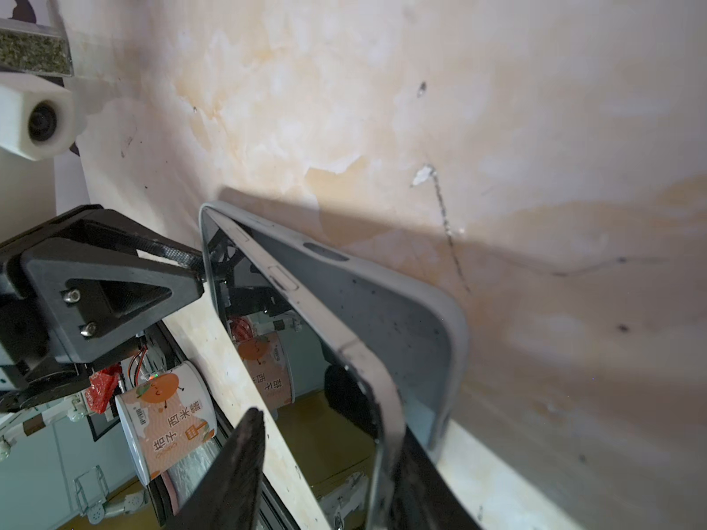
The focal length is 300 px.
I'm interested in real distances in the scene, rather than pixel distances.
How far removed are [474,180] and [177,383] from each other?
0.286m

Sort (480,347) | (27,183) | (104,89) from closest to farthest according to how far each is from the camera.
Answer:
(480,347) < (27,183) < (104,89)

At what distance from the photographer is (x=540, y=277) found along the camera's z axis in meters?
0.075

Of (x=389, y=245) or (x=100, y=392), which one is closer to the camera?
(x=389, y=245)

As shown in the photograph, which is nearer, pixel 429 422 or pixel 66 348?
pixel 429 422

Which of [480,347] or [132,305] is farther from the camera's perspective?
[132,305]

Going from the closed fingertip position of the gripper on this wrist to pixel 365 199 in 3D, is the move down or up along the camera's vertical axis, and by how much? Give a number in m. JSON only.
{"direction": "up", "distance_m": 0.067}

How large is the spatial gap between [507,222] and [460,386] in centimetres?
4.9

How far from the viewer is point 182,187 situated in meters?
0.193

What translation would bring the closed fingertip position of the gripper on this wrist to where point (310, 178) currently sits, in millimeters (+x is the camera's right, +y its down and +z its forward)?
(-4, -78, 18)

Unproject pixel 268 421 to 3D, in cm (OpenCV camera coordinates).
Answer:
(-5.7, 9.7, 19.6)

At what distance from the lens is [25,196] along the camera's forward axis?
0.459 feet

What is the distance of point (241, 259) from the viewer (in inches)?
4.96

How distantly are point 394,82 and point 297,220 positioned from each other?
6.2 centimetres

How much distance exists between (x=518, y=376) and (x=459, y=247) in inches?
1.38

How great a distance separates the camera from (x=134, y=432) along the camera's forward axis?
221 millimetres

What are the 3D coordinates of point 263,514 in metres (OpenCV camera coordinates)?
(-0.074, 0.189, 0.242)

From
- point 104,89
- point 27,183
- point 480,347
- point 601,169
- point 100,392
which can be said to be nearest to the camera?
point 601,169

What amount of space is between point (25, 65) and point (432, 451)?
515 mm

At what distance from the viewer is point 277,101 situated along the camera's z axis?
0.373 feet

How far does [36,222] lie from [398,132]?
212 millimetres

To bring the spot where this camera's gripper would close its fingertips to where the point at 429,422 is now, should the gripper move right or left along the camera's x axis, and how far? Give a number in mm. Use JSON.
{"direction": "right", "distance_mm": 37}

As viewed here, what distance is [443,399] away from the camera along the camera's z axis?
97mm

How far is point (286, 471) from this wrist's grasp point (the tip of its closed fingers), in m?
0.135

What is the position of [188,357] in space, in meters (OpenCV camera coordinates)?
(-0.169, 0.088, 0.288)

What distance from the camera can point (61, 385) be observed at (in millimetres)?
275

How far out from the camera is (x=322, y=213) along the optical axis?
114 mm
